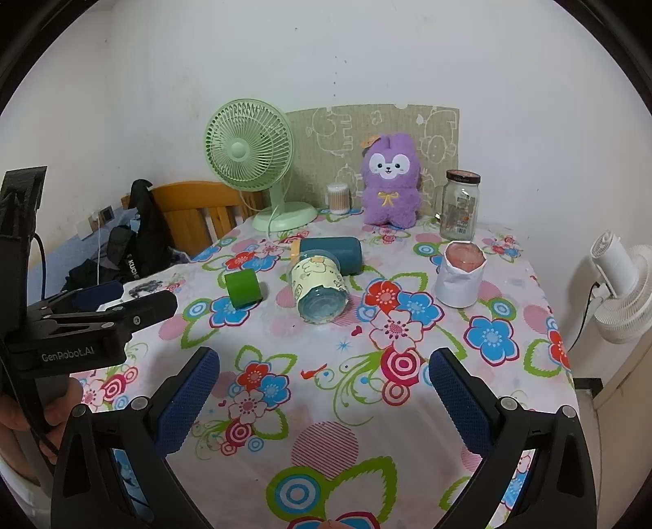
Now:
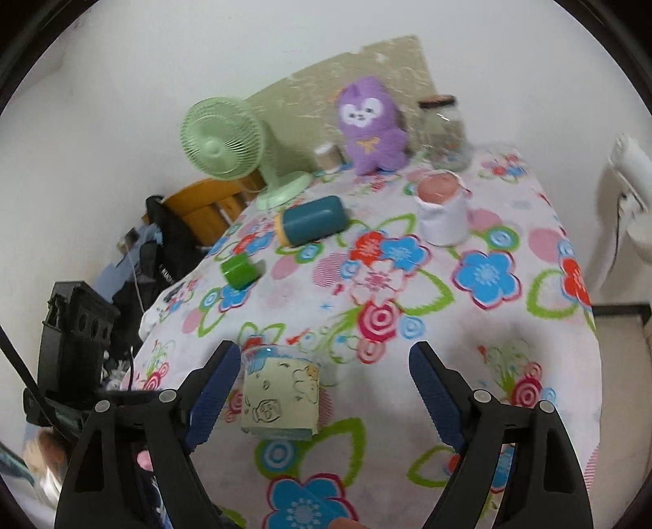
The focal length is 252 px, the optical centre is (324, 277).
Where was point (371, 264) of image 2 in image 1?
[389, 313]
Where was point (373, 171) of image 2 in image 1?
[383, 223]
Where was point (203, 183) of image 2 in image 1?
[201, 184]
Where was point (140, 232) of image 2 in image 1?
[115, 213]
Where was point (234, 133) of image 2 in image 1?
[265, 144]
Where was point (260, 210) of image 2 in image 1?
[258, 230]
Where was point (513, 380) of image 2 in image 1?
hidden
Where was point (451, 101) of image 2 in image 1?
[477, 179]
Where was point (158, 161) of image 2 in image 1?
[161, 146]
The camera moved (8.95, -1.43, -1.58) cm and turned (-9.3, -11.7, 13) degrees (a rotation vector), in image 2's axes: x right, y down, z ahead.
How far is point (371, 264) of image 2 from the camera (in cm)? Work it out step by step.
Same point in image 1: (389, 313)
Lens distortion: small
Without the rotation = (389, 313) rotated by (9.3, 11.7, -13) degrees = (449, 250)
Shift in x = 449 − 371 = 78 px
Pixels from centre = 449 − 324 = 125 px
Depth = (focal length × move right − pixels from centre × move ahead) ÷ shift = (252 × 8.95 − 125 × (-1.58)) ÷ 78 = (2255.4 − (-197.5)) ÷ 78 = 2452.9 ÷ 78 = 31.4 cm
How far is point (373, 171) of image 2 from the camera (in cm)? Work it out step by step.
Same point in image 1: (383, 223)
Lens distortion: too large to triangulate
Depth ≈ 49.2 cm
